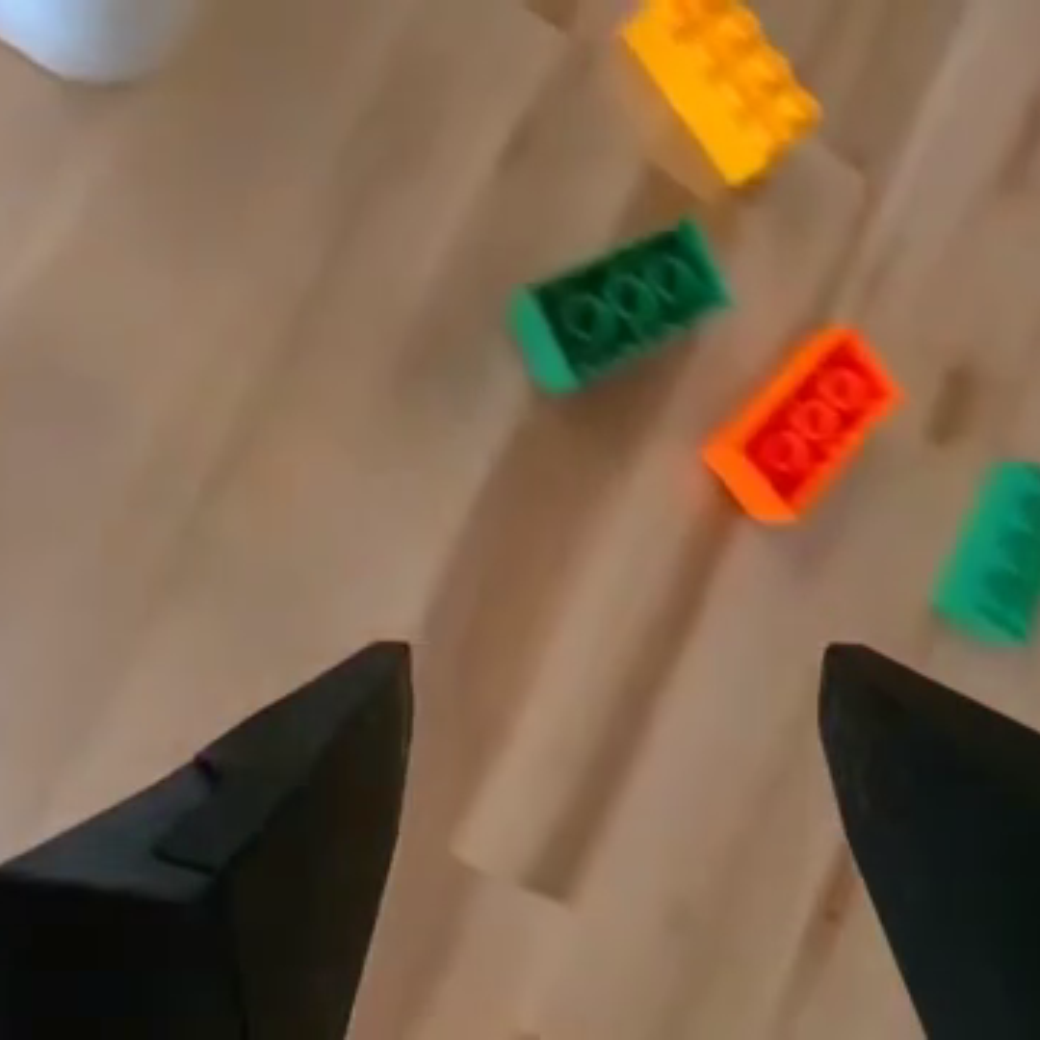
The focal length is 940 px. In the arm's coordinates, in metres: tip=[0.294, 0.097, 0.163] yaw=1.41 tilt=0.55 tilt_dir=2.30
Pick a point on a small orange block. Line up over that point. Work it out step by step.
Small orange block: pixel (781, 449)
Spot straight below the gripper: (363, 634)
Offset right in the picture ≈ 0.134 m
Offset up in the picture ≈ 0.059 m
Picture right, in the arm's axes = (cos(yaw), sin(yaw)) = (cos(1.41), sin(1.41)) = (0.160, 0.987)
Picture up, in the arm's axes = (-sin(yaw), cos(yaw)) = (-0.987, 0.160)
Move = offset right · picture right + offset up · picture up = 0.134 · (0.160, 0.987) + 0.059 · (-0.987, 0.160) = (-0.037, 0.142) m
New position = tip + move = (0.294, 0.097) + (-0.037, 0.142) = (0.257, 0.239) m
Distance to move = √((-0.037)² + 0.142²) = 0.147 m
Lined up before moving (within 0.02 m)? 0.147 ≥ 0.02, so no
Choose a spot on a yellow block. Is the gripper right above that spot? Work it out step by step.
Yellow block: pixel (743, 102)
Spot straight below the gripper: (363, 634)
Offset right in the picture ≈ 0.117 m
Offset up in the picture ≈ 0.172 m
Picture right, in the arm's axes = (cos(yaw), sin(yaw)) = (cos(1.41), sin(1.41)) = (0.160, 0.987)
Picture up, in the arm's axes = (-sin(yaw), cos(yaw)) = (-0.987, 0.160)
Move = offset right · picture right + offset up · picture up = 0.117 · (0.160, 0.987) + 0.172 · (-0.987, 0.160) = (-0.151, 0.143) m
New position = tip + move = (0.294, 0.097) + (-0.151, 0.143) = (0.143, 0.240) m
Distance to move = √((-0.151)² + 0.143²) = 0.208 m
Lined up (within 0.02 m)? 0.208 ≥ 0.02, so no
